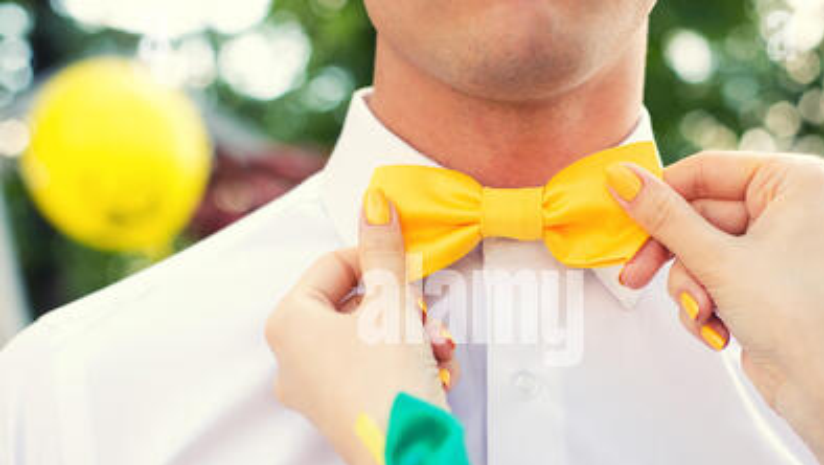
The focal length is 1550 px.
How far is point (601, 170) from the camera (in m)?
0.635
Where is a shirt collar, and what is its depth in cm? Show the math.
Position in the image: (396, 151)
Opposite edges: (329, 160), (638, 294)
Span in pixels = √((638 - 329)² + (294 - 160)²) = 337 px
Real span ≈ 14.8 cm
Distance from the camera = focal length × real span / span in pixels = 1550 × 14.8 / 337 = 68.1 cm
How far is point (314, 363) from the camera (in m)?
0.575
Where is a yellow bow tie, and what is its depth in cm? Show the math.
Position in the image: (517, 212)
Opposite edges: (371, 189), (661, 172)
Span in pixels = √((661 - 371)² + (189 - 172)²) = 290 px
Real span ≈ 11.8 cm
Distance from the camera = focal length × real span / span in pixels = 1550 × 11.8 / 290 = 63.1 cm
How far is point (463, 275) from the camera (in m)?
0.651
